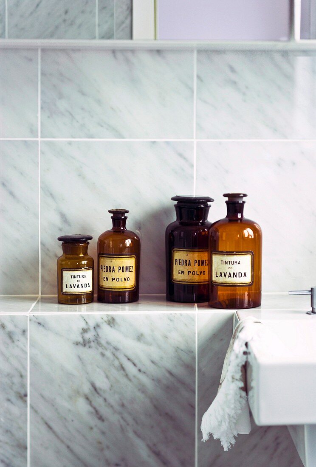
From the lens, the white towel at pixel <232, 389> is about 1.32 meters away.
